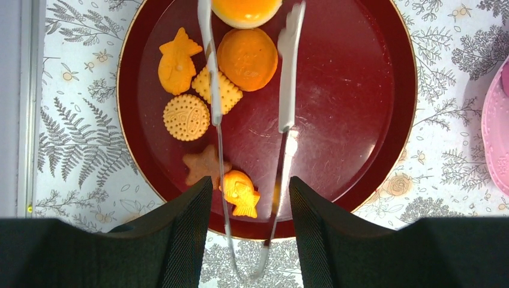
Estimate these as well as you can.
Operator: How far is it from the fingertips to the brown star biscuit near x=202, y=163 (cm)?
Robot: 13.1 cm
